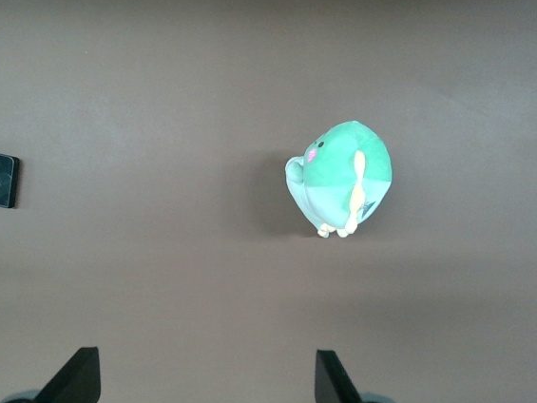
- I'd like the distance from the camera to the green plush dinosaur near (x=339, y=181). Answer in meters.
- 0.422m
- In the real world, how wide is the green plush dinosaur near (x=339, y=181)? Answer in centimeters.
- 10.9cm
